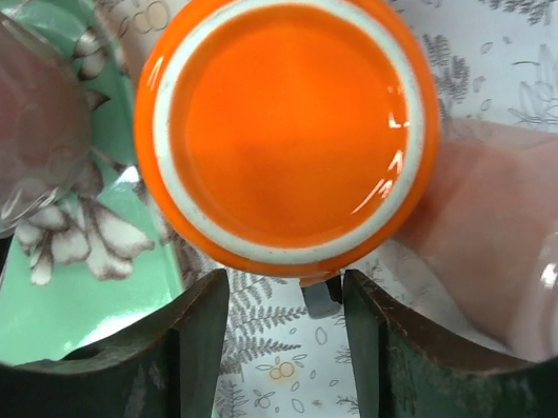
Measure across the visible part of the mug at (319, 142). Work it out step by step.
Real size ≈ 7.7 cm
Edges: (161, 37), (414, 206)
Size in pixels = √((414 - 161)² + (206 - 37)²) = 304 px
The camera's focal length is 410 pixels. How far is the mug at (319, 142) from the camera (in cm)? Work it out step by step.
Depth = focal length · real size / size in pixels = 410 · 7.7 / 304 = 10.4 cm
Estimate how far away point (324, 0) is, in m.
0.096
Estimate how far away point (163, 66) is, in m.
0.099
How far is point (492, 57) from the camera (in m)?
0.184
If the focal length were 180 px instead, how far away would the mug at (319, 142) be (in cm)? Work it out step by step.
Depth = focal length · real size / size in pixels = 180 · 7.7 / 304 = 4.6 cm
